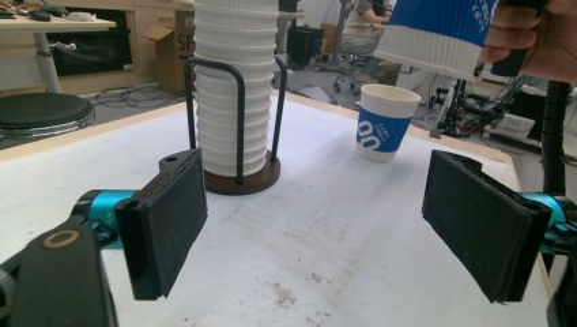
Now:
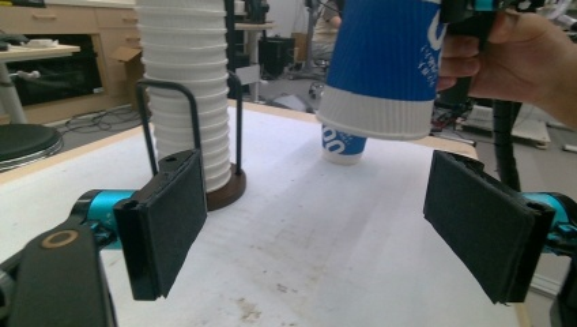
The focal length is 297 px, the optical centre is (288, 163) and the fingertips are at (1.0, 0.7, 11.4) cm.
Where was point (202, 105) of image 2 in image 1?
[248, 88]
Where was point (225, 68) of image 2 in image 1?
[273, 54]
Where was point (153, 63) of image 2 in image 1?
[204, 42]
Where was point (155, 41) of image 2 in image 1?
[210, 20]
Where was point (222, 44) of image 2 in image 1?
[274, 28]
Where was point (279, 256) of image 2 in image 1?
[313, 246]
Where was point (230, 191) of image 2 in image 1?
[265, 177]
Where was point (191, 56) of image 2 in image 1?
[243, 38]
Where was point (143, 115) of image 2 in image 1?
[187, 93]
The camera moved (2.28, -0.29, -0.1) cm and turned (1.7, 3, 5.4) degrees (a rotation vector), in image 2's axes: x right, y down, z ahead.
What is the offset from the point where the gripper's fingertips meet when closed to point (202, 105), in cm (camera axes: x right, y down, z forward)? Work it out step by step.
Same point in image 1: (248, 88)
Lens distortion: small
Without the rotation = (248, 88) rotated by (-1.7, -3, -5.4) degrees = (226, 101)
Disparity in x = 226 − 202 = 24 px
Pixels from centre = 226 − 288 = -62 px
Depth = (focal length × move right − pixels from centre × move ahead) / disparity = (297 × 2.28 − (-62) × (-0.1)) / 24 = (677.16 − 6.2) / 24 = 670.96 / 24 = 28.0 cm
Right of the camera = (x − centre x) × depth / focal length = (202 − 288) × 28.0 / 297 = -8.1 cm
Down from the camera = (y − centre y) × depth / focal length = (105 − 163) × 28.0 / 297 = -5.5 cm
Offset = (right, down, depth) − fingertips = (-8.1, -5.5, 28.0) − (1.0, 0.7, 11.4) = (-9.1, -6.2, 16.6) cm
Between the fingers? no
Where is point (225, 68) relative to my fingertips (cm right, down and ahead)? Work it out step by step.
Same point in image 1: (273, 54)
Lens distortion: small
Without the rotation = (273, 54) rotated by (-1.7, -3, -5.4) degrees = (248, 66)
Disparity in x = 248 − 225 = 23 px
Pixels from centre = 248 − 288 = -40 px
Depth = (focal length × move right − pixels from centre × move ahead) / disparity = (297 × 2.28 − (-40) × (-0.1)) / 23 = (677.16 − 4) / 23 = 673.16 / 23 = 29.3 cm
Right of the camera = (x − centre x) × depth / focal length = (225 − 288) × 29.3 / 297 = -6.2 cm
Down from the camera = (y − centre y) × depth / focal length = (68 − 163) × 29.3 / 297 = -9.4 cm
Offset = (right, down, depth) − fingertips = (-6.2, -9.4, 29.3) − (1.0, 0.7, 11.4) = (-7.2, -10.1, 17.9) cm
Between the fingers? no
